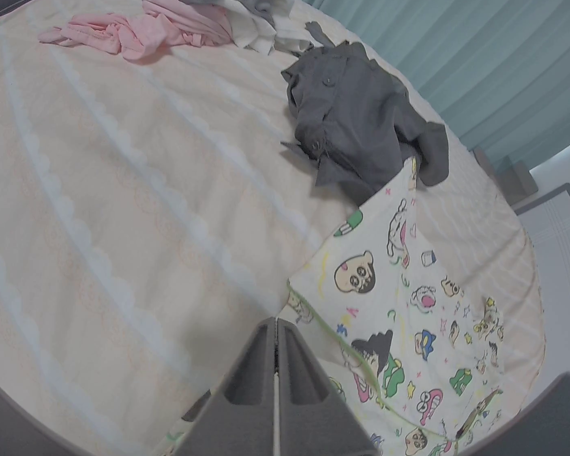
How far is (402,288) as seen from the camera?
9.13 inches

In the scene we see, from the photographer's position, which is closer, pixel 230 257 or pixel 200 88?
pixel 230 257

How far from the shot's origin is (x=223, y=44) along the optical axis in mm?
274

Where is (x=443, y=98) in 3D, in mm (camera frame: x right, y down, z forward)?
(963, -754, 937)

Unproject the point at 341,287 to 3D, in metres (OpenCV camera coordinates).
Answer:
(0.051, 0.054, 0.183)

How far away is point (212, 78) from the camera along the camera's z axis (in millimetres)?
228

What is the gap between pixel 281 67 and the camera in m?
0.312

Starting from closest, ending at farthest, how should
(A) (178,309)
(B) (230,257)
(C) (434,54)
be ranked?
(A) (178,309)
(B) (230,257)
(C) (434,54)

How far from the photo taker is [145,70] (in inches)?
7.28

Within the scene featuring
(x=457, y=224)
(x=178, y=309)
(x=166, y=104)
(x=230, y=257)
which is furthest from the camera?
(x=457, y=224)

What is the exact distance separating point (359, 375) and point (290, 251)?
136 millimetres

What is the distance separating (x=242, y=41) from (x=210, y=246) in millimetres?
366

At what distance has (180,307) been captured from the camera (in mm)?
133

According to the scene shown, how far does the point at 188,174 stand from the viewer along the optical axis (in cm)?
17.1

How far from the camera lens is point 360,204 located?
239 mm

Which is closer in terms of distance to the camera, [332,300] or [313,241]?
[332,300]

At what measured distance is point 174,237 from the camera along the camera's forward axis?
0.486ft

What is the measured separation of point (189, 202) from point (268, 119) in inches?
5.91

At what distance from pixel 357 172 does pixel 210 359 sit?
20.8cm

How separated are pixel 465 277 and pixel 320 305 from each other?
1.160 ft

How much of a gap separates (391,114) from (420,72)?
1239 millimetres

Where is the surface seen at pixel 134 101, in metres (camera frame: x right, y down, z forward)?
(-0.160, -0.133, 0.168)

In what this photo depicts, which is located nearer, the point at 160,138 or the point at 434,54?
the point at 160,138
